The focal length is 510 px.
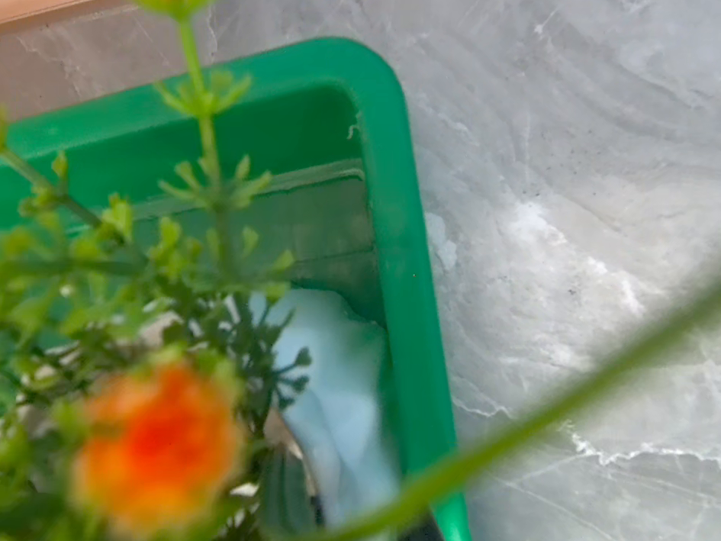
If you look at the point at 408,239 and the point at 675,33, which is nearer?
the point at 408,239

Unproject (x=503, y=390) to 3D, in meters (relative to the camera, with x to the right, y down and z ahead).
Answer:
(0.047, 0.036, 0.171)

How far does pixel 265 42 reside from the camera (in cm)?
19.0

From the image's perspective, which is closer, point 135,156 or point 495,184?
point 135,156

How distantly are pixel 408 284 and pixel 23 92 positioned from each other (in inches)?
7.68

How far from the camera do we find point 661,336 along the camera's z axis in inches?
6.35

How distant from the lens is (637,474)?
16.3 cm

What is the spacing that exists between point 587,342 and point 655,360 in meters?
0.020

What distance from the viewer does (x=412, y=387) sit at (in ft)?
0.377

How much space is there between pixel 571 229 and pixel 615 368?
0.141 feet

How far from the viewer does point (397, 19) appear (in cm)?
17.7

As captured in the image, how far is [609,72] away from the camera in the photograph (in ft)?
0.534

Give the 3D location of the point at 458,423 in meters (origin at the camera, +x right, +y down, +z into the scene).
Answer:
(0.033, 0.046, 0.174)

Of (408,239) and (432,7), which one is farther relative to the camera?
(432,7)

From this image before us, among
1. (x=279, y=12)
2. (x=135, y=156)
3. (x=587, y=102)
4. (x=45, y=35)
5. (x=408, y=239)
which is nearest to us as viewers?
(x=408, y=239)

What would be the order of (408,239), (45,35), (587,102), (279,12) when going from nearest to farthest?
(408,239) < (587,102) < (279,12) < (45,35)

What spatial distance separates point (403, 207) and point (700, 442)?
0.121 metres

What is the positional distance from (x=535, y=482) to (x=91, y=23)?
0.764 ft

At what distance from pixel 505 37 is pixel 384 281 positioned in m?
0.102

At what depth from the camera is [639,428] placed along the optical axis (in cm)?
16.3

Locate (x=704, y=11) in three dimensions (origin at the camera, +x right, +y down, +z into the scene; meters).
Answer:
(0.109, -0.077, 0.157)

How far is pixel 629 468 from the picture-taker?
0.164 m

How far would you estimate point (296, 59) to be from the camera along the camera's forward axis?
122 mm
